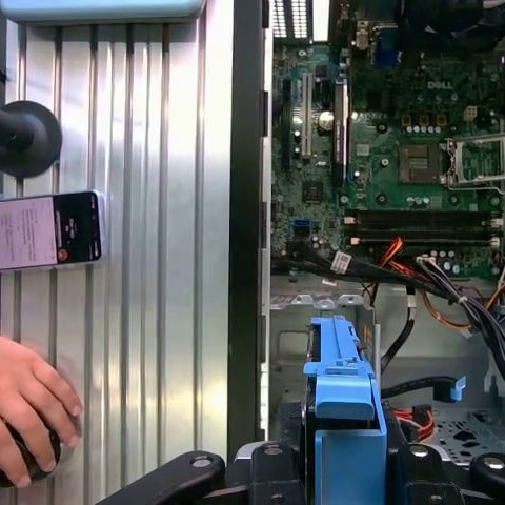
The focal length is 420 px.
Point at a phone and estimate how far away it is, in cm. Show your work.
Position in the image: (53, 230)
Edges: (36, 196), (42, 267)
Span in pixels = sqrt((42 - 36)^2 + (267 - 196)^2) = 71 px
True span ≈ 7.6 cm
Depth = focal length * true span / span in pixels = 420 * 7.6 / 71 = 45.0 cm
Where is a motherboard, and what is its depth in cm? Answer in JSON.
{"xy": [391, 146], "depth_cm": 43.5}
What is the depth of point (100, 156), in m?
0.451
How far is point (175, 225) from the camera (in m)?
0.449
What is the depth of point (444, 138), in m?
0.434
